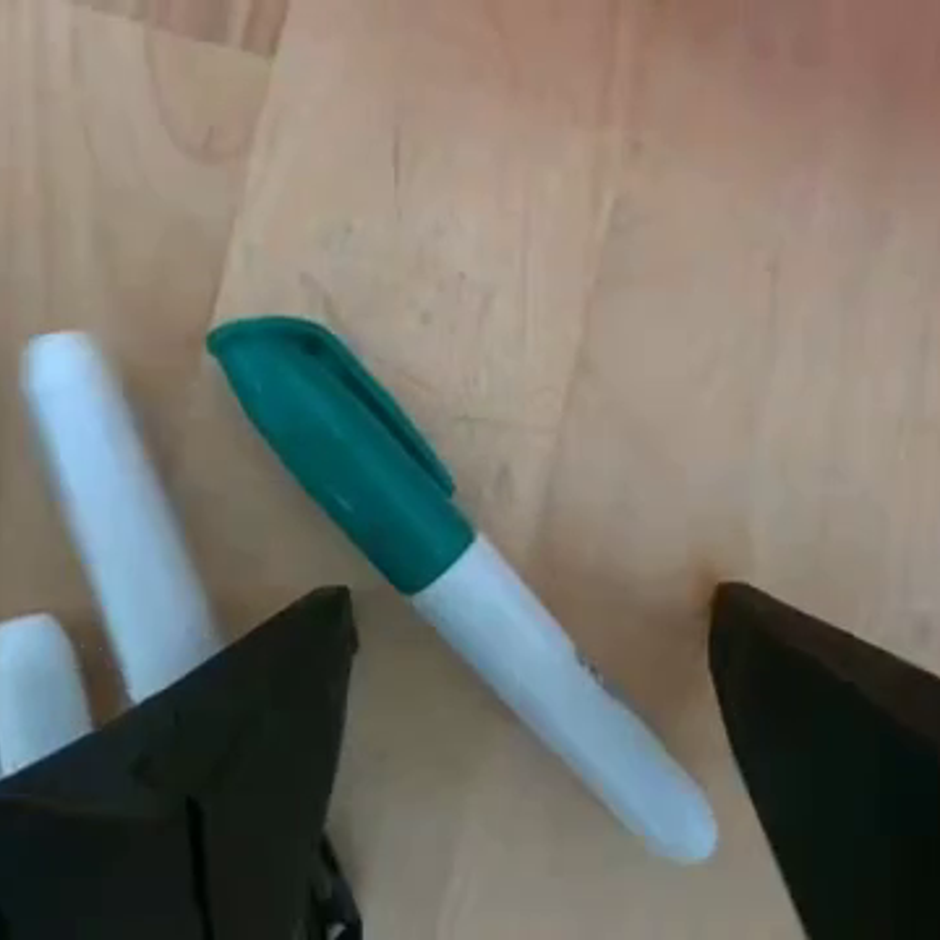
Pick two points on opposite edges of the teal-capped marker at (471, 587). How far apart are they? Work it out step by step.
Physical span ≈ 8.6 cm
Edges: (244, 322), (703, 857)
Apparent span = √((703 - 244)² + (857 - 322)²) = 705 px
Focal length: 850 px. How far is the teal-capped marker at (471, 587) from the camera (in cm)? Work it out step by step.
Distance = focal length · physical span / apparent span = 850 · 8.6 / 705 = 10.4 cm
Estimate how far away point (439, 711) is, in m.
0.105
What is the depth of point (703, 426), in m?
0.105
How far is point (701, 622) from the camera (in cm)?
10.7
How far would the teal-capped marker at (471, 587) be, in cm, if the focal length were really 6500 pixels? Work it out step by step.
Distance = focal length · physical span / apparent span = 6500 · 8.6 / 705 = 79.3 cm
